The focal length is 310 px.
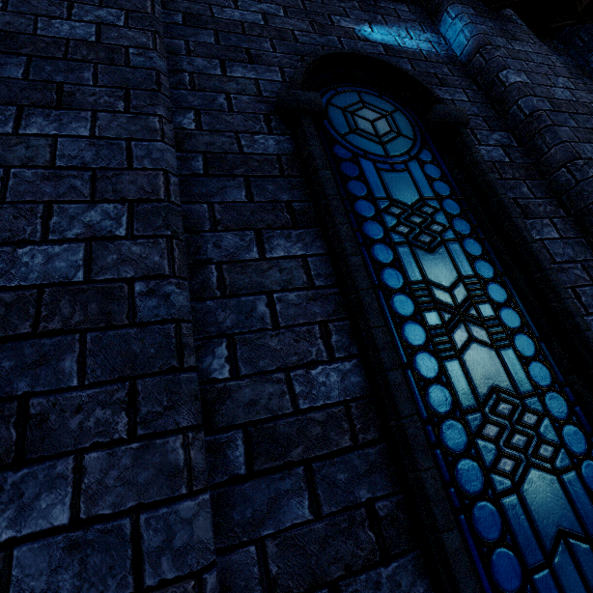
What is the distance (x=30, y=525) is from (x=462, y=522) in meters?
1.50

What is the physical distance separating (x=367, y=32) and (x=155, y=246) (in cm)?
315

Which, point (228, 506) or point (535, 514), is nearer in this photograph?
point (228, 506)

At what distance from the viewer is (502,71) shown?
2.82m

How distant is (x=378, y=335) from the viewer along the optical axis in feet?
4.61

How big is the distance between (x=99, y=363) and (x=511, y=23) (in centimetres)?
493

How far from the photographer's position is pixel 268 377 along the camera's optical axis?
1325 mm

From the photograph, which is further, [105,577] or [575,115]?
[575,115]

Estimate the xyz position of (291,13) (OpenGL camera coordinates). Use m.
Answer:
(-0.05, 2.54, -2.78)

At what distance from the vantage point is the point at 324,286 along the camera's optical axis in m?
1.59

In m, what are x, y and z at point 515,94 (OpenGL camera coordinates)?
(1.90, 1.75, -2.71)

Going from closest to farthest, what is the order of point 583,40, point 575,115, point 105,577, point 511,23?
1. point 105,577
2. point 575,115
3. point 511,23
4. point 583,40

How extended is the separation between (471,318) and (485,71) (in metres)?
2.65

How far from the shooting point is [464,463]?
1392 millimetres

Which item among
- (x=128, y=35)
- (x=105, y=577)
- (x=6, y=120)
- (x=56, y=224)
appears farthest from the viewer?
(x=128, y=35)

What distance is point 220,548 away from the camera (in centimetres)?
104

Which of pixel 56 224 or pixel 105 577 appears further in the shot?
pixel 56 224

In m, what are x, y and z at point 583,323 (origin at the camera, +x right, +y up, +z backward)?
(1.61, -0.15, -1.76)

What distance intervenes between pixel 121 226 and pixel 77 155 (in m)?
0.42

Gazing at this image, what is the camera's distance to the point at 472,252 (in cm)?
201

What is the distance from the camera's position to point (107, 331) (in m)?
1.05

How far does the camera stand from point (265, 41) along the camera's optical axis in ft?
8.12

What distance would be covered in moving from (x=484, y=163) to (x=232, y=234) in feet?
6.21
